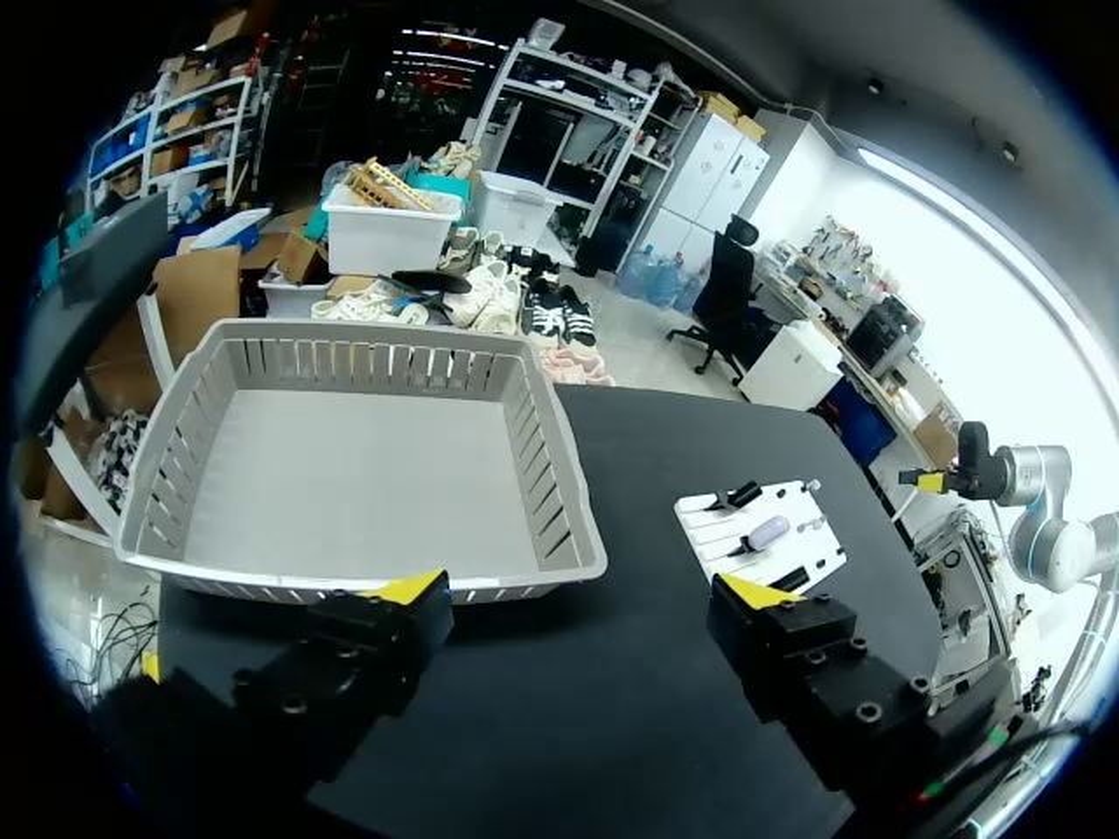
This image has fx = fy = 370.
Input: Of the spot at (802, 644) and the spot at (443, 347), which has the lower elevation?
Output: The spot at (443, 347)
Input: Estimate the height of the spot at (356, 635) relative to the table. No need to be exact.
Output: ~18cm
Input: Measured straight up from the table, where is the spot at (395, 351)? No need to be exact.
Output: ~5cm
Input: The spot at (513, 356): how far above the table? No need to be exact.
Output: ~6cm
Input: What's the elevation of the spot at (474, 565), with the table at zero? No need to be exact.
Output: ~0cm
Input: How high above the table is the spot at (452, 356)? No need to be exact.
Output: ~5cm
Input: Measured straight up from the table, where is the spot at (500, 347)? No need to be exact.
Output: ~7cm
